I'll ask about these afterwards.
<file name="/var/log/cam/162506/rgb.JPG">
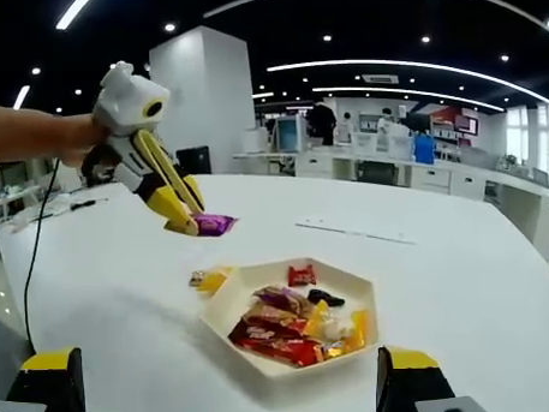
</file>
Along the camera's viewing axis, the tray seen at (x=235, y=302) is 317 millimeters out.
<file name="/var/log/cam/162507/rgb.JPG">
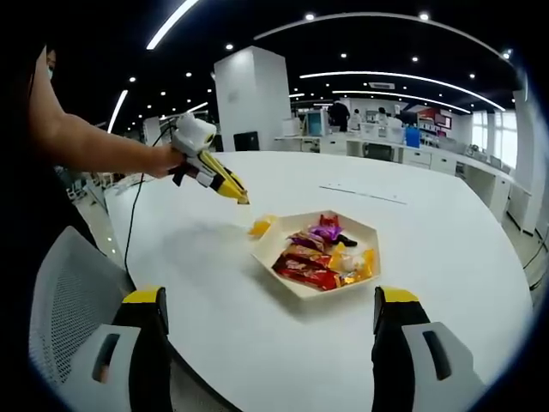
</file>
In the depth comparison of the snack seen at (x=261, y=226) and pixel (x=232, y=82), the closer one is the snack seen at (x=261, y=226).
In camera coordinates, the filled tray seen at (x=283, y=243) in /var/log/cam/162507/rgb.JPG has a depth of 335 millimeters.
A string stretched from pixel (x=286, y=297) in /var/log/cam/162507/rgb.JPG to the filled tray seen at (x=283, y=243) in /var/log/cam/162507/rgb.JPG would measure 121 millimeters.
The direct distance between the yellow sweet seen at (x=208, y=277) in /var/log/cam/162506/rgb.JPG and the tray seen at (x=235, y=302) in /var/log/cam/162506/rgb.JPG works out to 61 millimeters.
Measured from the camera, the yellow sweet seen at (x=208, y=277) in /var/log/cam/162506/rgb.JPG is 352 millimeters away.
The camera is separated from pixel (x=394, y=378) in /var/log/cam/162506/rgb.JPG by 71 millimeters.
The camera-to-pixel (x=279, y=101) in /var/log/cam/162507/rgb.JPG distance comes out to 2901 millimeters.
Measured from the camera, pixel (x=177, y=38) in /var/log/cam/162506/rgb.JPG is 2657 millimeters away.
